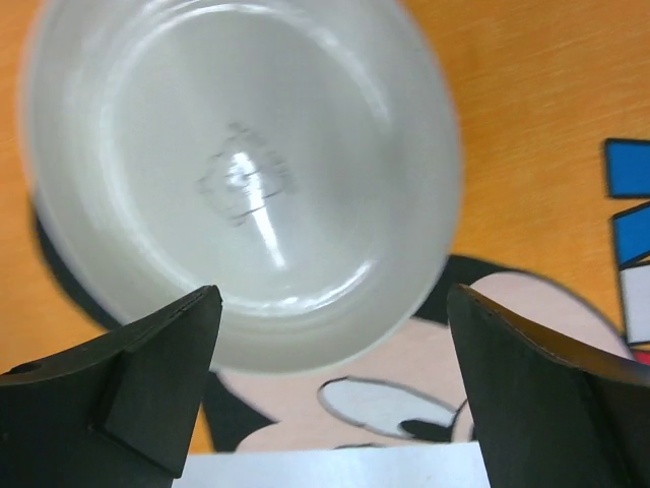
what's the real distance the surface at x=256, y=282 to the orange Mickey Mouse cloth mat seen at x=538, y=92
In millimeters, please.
155 millimetres
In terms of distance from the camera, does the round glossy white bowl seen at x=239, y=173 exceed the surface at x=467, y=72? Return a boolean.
true
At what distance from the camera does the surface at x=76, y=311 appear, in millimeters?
254 millimetres
